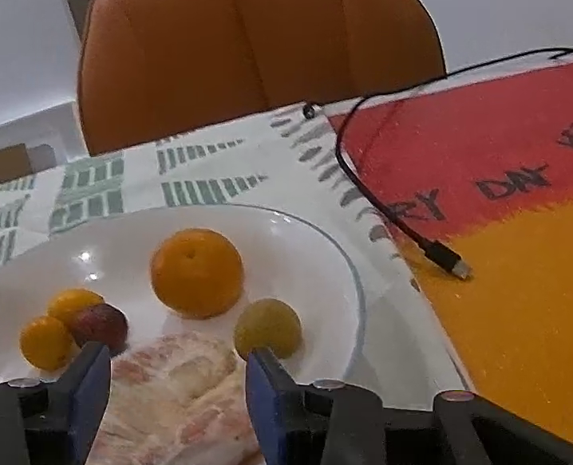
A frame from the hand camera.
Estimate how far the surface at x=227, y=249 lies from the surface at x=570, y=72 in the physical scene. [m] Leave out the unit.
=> 0.402
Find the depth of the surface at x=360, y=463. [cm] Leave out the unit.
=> 7.4
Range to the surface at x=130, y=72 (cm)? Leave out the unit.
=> 69.3
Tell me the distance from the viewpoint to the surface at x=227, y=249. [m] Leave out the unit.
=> 0.268
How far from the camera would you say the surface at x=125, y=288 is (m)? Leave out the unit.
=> 0.297
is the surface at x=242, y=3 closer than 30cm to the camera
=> No
